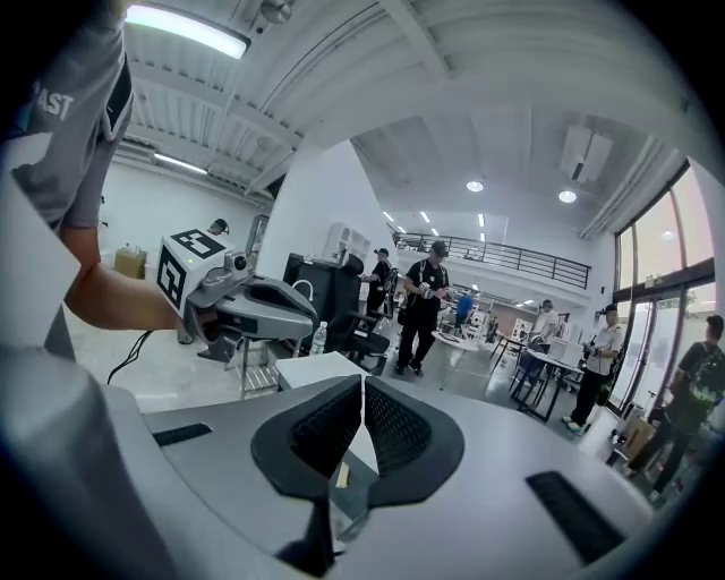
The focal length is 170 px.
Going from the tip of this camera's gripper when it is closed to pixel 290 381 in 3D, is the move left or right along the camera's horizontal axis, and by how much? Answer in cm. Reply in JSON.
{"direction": "left", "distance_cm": 30.1}

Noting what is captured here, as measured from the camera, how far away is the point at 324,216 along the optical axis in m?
2.78

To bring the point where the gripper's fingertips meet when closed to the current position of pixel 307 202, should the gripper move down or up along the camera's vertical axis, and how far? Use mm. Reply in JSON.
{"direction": "up", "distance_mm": 1029}

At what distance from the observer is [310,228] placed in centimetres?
262.4

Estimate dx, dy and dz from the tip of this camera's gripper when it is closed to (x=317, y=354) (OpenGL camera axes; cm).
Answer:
(-22.0, -26.4, -71.3)

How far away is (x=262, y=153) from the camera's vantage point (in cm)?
210.2

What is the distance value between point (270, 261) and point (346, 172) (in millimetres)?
2341

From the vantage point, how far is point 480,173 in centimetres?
388.0

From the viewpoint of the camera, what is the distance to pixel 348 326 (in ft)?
4.94

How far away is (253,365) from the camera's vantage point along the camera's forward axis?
5.165ft

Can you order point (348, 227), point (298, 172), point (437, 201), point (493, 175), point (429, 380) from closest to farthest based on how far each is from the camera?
point (298, 172) → point (429, 380) → point (348, 227) → point (493, 175) → point (437, 201)

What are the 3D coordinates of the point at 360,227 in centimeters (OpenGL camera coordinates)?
(-4.5, 142.4, -367.2)

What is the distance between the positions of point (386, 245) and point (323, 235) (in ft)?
7.36

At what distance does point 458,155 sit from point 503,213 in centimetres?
282.5

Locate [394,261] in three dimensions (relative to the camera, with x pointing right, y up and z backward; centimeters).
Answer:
(98.2, 92.2, -516.6)

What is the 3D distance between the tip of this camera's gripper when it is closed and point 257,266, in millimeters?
1922

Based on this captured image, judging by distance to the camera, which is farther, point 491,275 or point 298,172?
point 491,275

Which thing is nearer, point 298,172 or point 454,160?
point 298,172

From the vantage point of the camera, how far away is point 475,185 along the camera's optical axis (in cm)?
398.5

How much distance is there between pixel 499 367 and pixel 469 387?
6.158ft

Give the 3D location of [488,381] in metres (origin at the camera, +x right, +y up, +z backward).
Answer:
(2.083, -1.492, -2.266)

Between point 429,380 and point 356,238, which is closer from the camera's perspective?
point 429,380

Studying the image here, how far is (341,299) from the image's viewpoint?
147.2 centimetres

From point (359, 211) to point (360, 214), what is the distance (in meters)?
0.09

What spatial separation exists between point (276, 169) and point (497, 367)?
5648 millimetres

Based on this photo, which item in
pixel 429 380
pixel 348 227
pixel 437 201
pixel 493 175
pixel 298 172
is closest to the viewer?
pixel 298 172

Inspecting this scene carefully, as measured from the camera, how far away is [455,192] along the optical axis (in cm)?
515.8
